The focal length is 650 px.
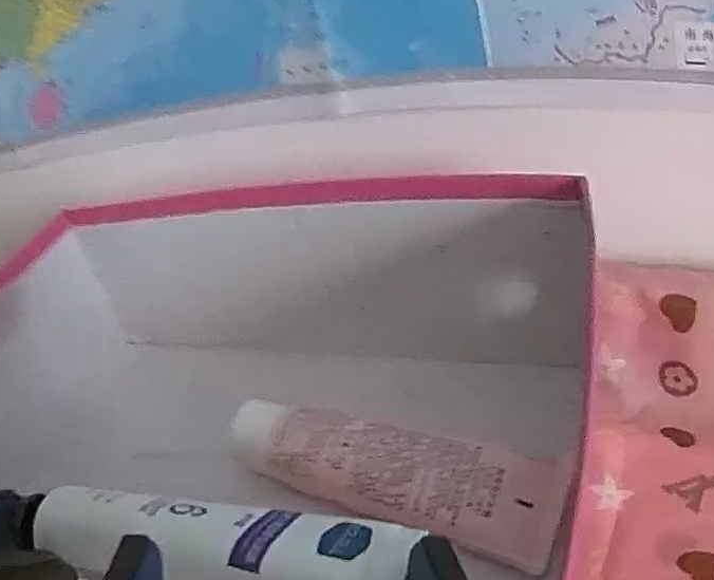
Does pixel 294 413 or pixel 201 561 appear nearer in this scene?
pixel 201 561

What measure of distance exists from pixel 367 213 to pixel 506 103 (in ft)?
0.278

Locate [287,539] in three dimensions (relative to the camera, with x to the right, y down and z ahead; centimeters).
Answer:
(-1.3, 4.8, 12.0)

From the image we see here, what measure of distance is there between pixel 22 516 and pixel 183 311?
0.239 metres

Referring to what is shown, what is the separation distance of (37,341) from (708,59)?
37.1cm

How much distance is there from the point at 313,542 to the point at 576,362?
22.4 centimetres

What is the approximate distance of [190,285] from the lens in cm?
36.2

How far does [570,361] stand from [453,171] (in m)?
0.109

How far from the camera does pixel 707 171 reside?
0.271m

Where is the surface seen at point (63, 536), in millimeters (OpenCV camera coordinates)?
(-69, 57, 135)

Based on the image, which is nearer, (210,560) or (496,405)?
(210,560)

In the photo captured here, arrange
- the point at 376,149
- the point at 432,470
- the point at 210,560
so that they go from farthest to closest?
the point at 376,149
the point at 432,470
the point at 210,560

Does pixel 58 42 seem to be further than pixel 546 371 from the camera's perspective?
Yes

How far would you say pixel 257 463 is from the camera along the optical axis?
0.277 m

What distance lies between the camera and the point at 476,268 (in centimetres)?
29.9

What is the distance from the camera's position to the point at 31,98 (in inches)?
14.78

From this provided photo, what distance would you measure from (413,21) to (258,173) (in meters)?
0.125

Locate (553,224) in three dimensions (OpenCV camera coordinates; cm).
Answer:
(8.5, -3.0, 27.1)

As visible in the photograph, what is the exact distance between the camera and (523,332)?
310mm

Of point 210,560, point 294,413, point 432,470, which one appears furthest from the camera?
point 294,413

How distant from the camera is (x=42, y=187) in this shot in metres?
0.416

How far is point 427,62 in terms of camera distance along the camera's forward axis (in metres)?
0.292

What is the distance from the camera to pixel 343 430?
0.880ft
